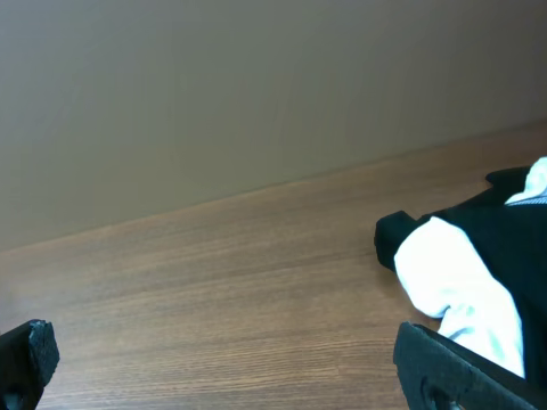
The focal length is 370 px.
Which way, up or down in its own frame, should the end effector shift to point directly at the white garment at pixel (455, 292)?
down
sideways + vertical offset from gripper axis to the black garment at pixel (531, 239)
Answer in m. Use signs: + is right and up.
[0.266, -0.091]
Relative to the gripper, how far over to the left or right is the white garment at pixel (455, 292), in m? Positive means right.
0.176
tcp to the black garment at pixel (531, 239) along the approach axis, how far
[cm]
20.8
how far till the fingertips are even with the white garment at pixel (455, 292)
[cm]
15.9
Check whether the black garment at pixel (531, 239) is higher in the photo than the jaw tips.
yes
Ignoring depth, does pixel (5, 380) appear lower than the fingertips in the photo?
yes
